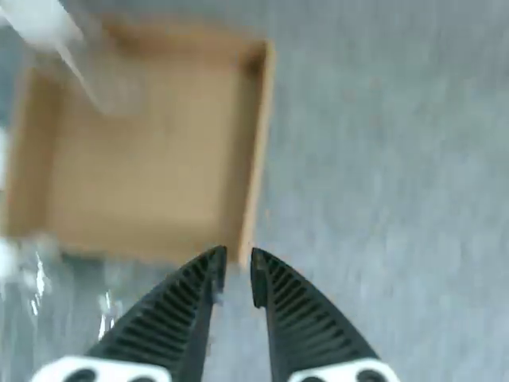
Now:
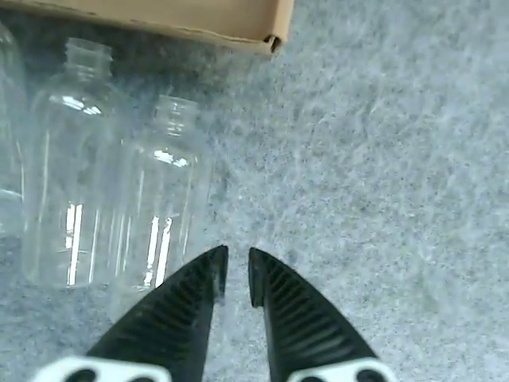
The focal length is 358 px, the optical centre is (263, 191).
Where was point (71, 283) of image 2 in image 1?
out of view
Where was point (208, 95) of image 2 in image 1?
hidden
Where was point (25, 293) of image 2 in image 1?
out of view
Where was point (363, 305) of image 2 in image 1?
out of view
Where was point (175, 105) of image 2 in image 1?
hidden
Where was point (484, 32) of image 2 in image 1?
[383, 225]
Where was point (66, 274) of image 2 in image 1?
out of view
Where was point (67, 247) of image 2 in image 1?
out of view
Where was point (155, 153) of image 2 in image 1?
hidden
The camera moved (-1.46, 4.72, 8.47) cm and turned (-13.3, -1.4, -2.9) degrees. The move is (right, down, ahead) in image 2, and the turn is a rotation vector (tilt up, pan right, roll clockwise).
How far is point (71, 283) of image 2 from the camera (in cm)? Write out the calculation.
Match in image 1: out of view, so can't triangulate
Depth by eye ≈ 20.3 cm
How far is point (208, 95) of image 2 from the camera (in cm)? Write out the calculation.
Match in image 1: hidden, so can't triangulate
Depth by eye ≈ 18.1 cm
